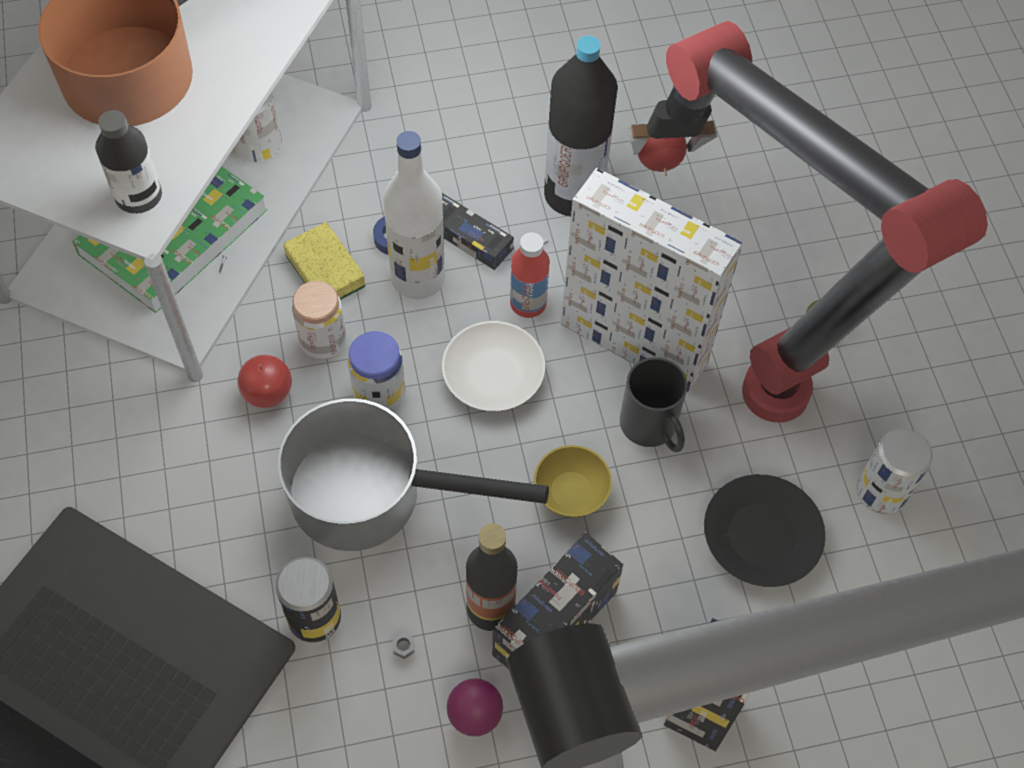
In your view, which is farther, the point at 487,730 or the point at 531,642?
the point at 487,730

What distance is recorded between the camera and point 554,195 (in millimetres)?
1976

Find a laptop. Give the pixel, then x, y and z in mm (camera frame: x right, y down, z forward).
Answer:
[122,657], at (-467, 328, 1661)

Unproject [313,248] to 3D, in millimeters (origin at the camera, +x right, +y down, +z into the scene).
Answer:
(-277, -189, 1929)

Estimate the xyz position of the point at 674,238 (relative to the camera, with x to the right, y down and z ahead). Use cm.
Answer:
(19.2, -17.2, 163.4)

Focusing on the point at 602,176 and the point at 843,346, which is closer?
the point at 602,176

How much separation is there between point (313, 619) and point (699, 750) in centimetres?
48.0

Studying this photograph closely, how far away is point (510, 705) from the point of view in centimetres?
165.6

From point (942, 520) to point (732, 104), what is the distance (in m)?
0.62

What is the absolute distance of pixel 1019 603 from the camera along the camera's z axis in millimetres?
1125

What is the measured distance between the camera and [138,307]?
1.90 meters

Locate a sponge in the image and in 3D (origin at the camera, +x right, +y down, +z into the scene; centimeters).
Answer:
(324, 260), at (-26.0, -17.1, 192.0)

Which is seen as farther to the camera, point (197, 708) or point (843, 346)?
point (843, 346)

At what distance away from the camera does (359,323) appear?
190.8 centimetres

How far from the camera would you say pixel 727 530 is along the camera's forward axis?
176.6cm

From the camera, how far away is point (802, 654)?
1.01 meters

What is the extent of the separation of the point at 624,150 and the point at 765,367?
1.530 feet

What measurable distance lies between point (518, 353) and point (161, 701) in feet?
2.11

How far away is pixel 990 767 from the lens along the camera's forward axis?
64.28 inches
